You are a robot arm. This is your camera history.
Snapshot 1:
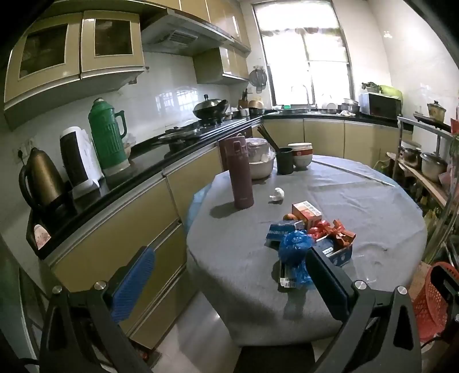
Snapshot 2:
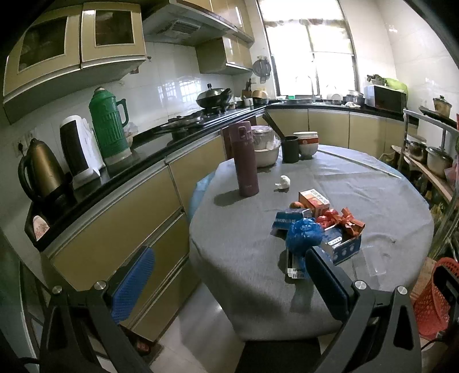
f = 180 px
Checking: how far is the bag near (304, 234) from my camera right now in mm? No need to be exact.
276 millimetres
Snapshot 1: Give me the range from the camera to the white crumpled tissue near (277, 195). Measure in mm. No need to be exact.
546 millimetres
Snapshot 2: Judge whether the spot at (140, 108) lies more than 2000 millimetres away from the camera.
nope
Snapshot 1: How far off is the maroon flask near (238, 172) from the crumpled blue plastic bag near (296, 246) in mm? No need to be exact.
284 millimetres
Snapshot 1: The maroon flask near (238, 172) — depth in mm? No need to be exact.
507 millimetres
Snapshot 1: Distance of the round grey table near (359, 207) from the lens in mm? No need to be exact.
449 millimetres
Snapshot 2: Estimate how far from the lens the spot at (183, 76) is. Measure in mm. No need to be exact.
1283 millimetres
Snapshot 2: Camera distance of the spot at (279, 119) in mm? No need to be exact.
1620 millimetres
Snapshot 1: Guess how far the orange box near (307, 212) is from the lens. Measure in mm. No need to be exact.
412 millimetres
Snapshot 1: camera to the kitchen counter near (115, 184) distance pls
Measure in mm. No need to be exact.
495 millimetres
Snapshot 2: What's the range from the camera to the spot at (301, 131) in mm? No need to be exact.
1571 millimetres
